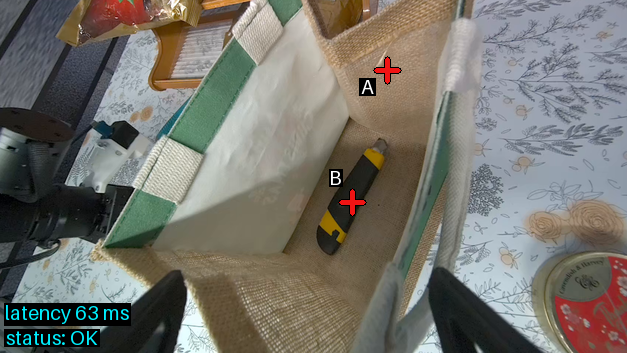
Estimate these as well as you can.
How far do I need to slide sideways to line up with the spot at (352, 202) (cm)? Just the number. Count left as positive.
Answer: -6.4
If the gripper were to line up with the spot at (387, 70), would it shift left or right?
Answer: right
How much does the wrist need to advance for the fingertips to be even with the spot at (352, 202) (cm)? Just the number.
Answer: 20.6
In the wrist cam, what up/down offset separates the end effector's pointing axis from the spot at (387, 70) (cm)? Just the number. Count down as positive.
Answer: -4.6
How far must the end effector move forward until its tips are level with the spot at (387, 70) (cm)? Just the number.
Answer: 14.2
